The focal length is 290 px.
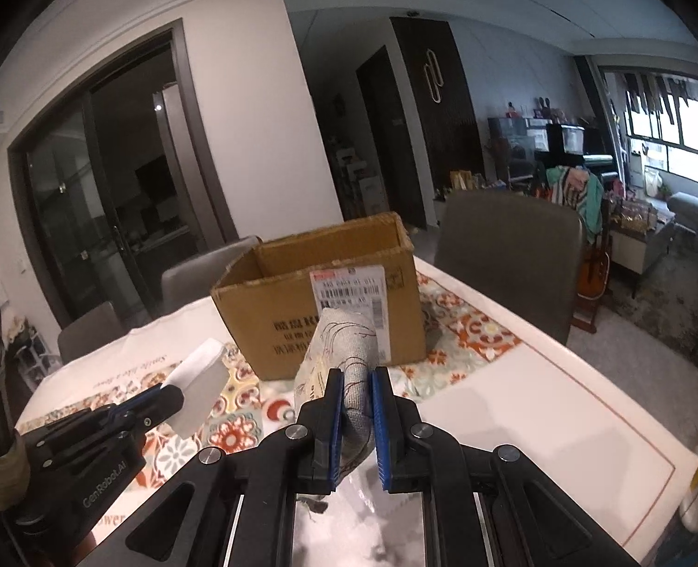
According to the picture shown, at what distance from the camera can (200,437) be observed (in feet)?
0.960

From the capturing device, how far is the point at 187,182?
1.451 meters

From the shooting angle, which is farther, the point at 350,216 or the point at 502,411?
the point at 350,216

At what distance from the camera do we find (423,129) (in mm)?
2255

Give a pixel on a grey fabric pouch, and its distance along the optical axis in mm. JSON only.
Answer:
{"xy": [348, 348], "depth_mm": 128}

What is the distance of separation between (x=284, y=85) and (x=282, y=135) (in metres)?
0.296

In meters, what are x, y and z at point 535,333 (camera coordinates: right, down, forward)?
(0.237, 0.061, 0.305)

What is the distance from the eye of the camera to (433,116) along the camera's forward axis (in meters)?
2.231

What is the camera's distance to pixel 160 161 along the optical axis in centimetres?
276.9

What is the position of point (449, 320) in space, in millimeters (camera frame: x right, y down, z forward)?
(144, 52, 390)

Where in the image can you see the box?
[325, 302]

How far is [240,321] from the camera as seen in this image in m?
0.317

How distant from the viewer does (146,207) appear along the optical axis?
2943 mm

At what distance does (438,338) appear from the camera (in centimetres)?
36.4

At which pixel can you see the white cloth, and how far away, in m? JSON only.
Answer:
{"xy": [199, 381], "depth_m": 0.169}

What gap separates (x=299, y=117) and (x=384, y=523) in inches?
63.60

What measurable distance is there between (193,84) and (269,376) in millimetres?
1576

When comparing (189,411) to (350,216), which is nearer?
(189,411)

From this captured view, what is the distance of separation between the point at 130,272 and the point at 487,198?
185.9cm

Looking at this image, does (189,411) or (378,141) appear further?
(378,141)
